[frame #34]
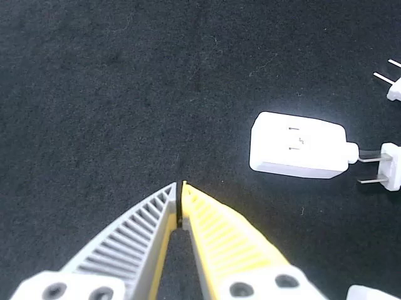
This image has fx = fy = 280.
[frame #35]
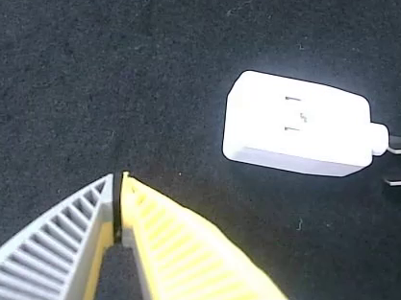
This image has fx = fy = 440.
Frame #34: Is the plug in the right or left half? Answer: Right
